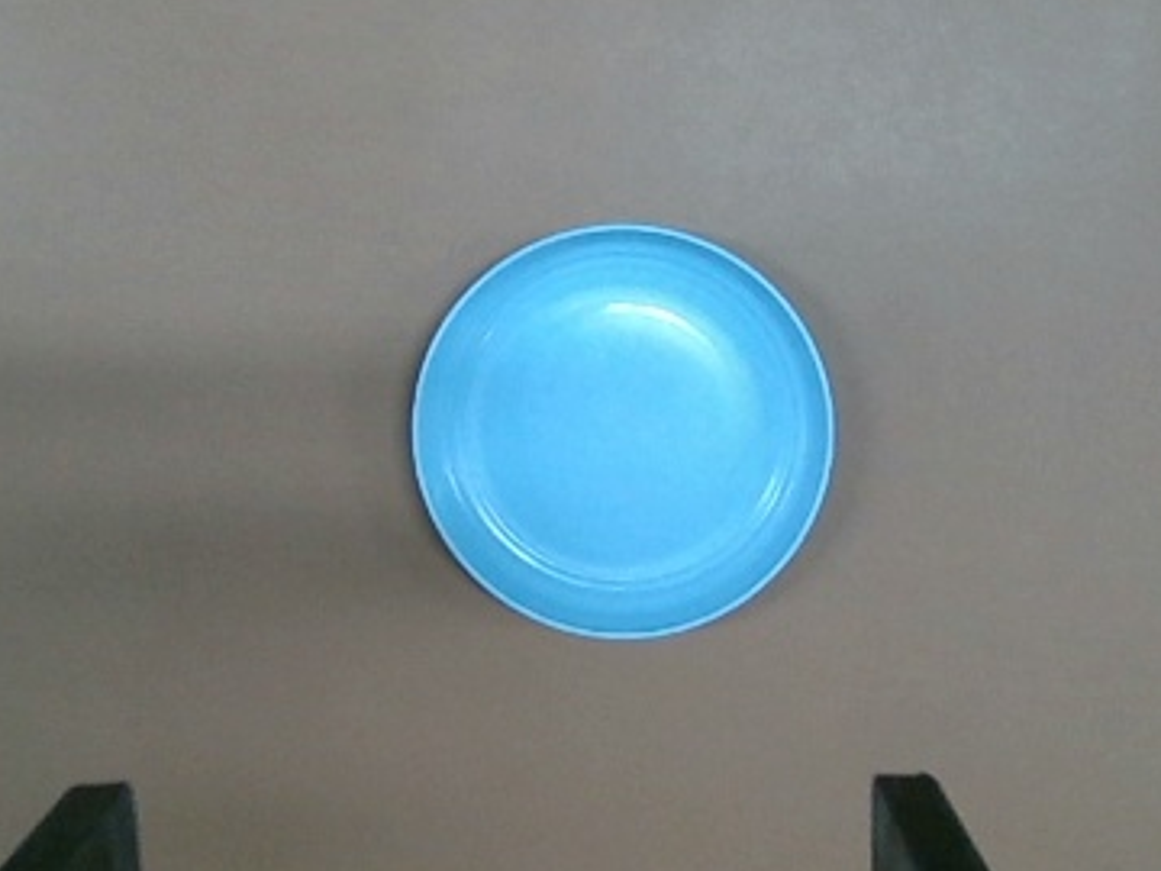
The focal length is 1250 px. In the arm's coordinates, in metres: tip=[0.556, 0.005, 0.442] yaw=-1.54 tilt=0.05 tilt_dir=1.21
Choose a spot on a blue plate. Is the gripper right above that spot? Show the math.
Blue plate: pixel (624, 414)
Going straight down, the gripper lands at: (606, 378)
Error right in the picture ≈ 0.008 m
Error up in the picture ≈ -0.017 m
Picture right, in the arm's axes = (cos(yaw), sin(yaw)) = (cos(-1.54), sin(-1.54)) = (0.031, -1.000)
Picture up, in the arm's axes = (-sin(yaw), cos(yaw)) = (1.000, 0.031)
Move = error right * picture right + error up * picture up = 0.008 * (0.031, -1.000) + (-0.017) * (1.000, 0.031) = (-0.017, -0.009) m
New position = tip + move = (0.556, 0.005) + (-0.017, -0.009) = (0.539, -0.004) m
Length of the move = sqrt((-0.017)^2 + (-0.009)^2) = 0.019 m
Lined up (within 0.02 m)? 0.019 < 0.02, so yes
